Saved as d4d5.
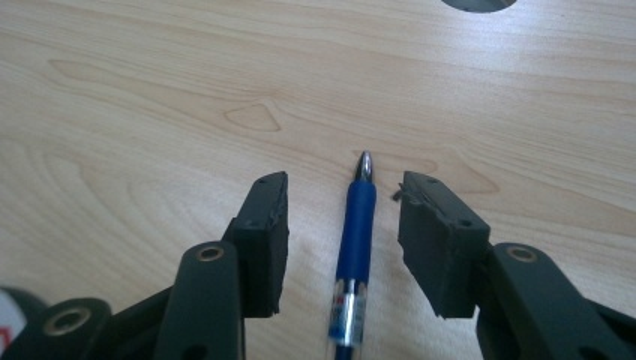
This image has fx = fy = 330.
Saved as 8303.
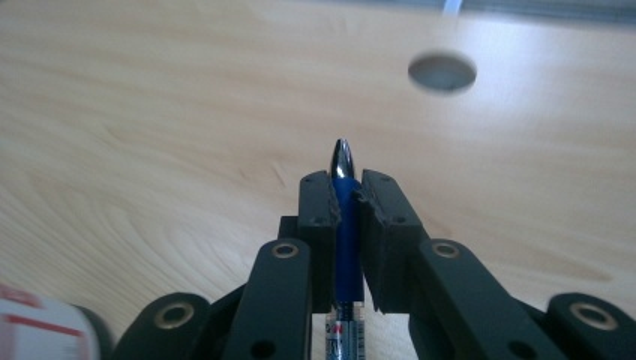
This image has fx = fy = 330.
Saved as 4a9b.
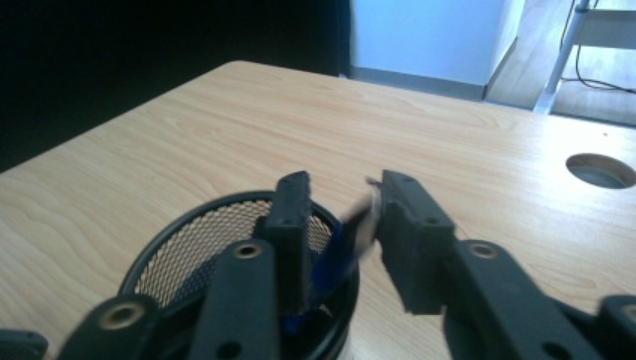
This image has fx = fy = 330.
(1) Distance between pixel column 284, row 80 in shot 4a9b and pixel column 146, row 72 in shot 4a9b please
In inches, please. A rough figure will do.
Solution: approximately 33 inches
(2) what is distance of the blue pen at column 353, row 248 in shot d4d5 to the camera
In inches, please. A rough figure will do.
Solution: approximately 5 inches
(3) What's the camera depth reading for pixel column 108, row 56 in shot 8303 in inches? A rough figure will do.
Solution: approximately 12 inches
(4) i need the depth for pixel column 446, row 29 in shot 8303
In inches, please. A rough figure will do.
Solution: approximately 11 inches
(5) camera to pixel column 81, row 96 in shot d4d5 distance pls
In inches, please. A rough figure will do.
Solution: approximately 7 inches
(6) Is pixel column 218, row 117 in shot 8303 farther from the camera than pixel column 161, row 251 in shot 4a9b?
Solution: yes
